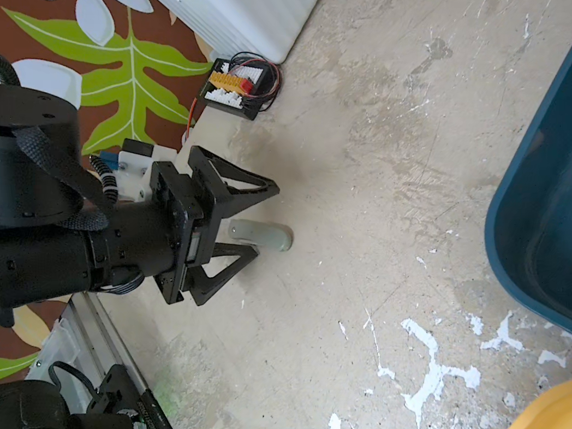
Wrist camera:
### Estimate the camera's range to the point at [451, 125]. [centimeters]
31.8 centimeters

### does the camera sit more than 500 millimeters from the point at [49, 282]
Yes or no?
no

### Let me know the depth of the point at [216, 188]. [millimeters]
306 millimeters

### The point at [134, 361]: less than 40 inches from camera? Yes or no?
yes

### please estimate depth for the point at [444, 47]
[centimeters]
35.8 centimeters

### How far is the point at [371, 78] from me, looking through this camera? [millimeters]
408 millimeters

